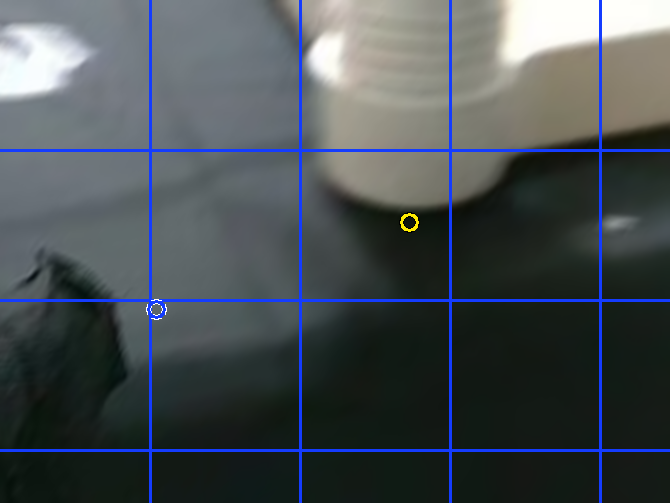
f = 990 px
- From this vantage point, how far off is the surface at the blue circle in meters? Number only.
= 0.271
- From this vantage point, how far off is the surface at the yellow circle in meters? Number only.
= 0.295
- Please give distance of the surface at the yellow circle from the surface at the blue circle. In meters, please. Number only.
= 0.078
